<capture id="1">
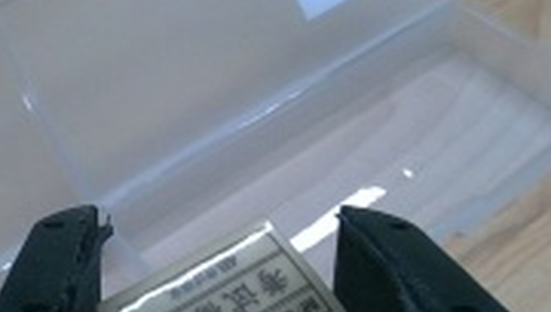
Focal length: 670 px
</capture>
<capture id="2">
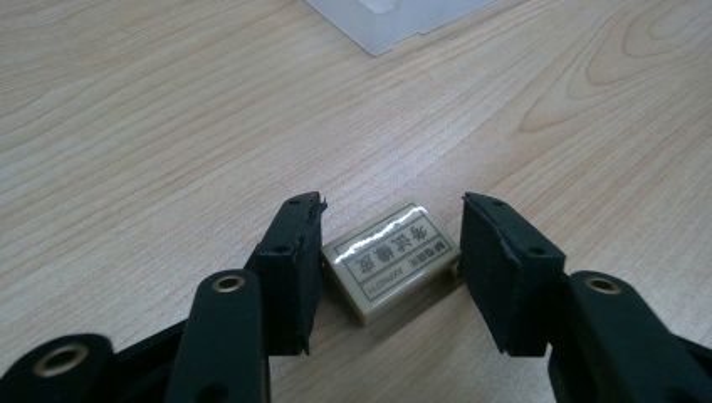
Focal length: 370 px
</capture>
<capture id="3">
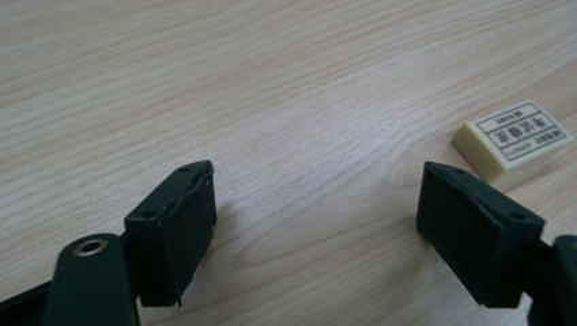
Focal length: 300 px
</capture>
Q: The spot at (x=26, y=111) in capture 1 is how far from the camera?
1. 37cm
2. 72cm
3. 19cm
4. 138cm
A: 3.
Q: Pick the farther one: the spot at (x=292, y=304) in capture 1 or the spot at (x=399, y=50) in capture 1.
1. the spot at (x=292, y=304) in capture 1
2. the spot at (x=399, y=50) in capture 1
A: 2.
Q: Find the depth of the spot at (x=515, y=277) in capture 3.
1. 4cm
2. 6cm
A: 2.
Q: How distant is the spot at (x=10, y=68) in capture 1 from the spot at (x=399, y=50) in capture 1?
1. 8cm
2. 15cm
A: 2.
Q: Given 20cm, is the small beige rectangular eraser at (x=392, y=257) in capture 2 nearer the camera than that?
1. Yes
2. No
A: 1.
